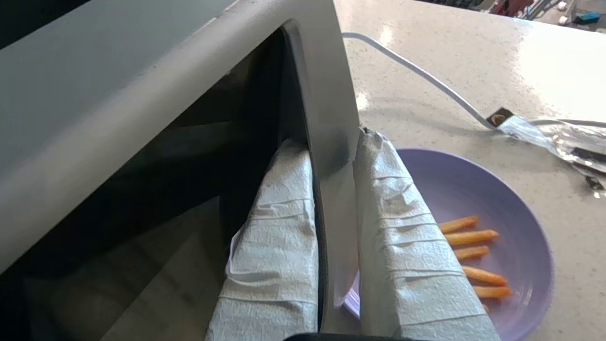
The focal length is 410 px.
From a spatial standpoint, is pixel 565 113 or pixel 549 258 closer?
pixel 549 258

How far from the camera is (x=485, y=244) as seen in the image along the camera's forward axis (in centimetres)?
37.8

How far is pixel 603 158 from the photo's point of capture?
0.430 metres

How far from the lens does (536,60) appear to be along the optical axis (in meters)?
0.533

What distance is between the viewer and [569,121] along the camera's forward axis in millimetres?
459

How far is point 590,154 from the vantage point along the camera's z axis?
431 mm

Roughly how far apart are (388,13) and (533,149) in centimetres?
28.4

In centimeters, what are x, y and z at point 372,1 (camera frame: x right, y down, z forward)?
(10.4, -25.5, 61.0)

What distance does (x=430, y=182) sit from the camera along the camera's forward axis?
0.399 meters

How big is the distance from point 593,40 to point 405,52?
0.898 feet

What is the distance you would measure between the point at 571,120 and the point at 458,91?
0.411ft

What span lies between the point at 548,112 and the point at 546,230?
0.528 ft

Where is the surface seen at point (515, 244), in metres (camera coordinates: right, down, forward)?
(0.190, 0.066, 0.368)

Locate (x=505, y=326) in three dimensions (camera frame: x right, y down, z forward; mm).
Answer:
(156, 120, 316)

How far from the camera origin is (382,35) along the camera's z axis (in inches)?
21.94

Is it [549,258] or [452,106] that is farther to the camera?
[452,106]

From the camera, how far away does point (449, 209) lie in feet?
1.301

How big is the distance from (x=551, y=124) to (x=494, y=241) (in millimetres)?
170

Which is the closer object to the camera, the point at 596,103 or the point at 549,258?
the point at 549,258

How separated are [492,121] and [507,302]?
0.197m

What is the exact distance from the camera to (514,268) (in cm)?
35.6
